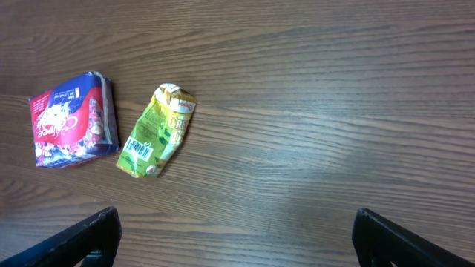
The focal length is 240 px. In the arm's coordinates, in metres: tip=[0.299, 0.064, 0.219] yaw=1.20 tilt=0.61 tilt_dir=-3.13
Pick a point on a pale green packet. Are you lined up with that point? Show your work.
Pale green packet: pixel (154, 141)
Spot straight below the gripper: (280, 180)
Gap right in the image ~ -0.166 m
Gap up in the image ~ 0.052 m
Image right, in the arm's axes = (cos(yaw), sin(yaw)) = (cos(1.20), sin(1.20)) = (0.362, 0.932)
Image up, in the arm's axes = (-sin(yaw), cos(yaw)) = (-0.932, 0.362)
Move = gap right * image right + gap up * image up = -0.166 * (0.362, 0.932) + 0.052 * (-0.932, 0.362) = (-0.109, -0.136) m
New position = tip + move = (0.299, 0.064) + (-0.109, -0.136) = (0.190, -0.072) m
Distance to move = sqrt((-0.109)**2 + (-0.136)**2) = 0.174 m
Lined up (within 0.02 m)? 0.174 >= 0.02, so no
